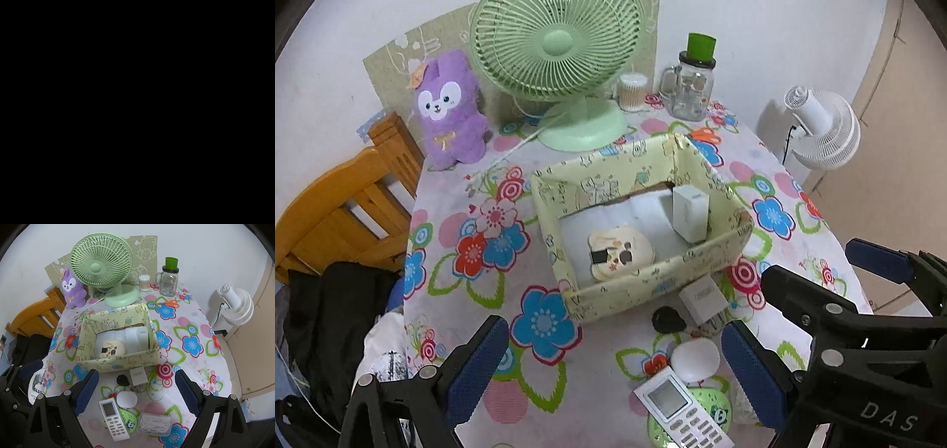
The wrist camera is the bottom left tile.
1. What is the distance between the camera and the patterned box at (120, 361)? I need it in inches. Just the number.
9.1
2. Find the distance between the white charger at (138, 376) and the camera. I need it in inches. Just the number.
10.5
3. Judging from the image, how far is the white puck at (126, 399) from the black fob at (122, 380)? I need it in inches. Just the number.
2.3
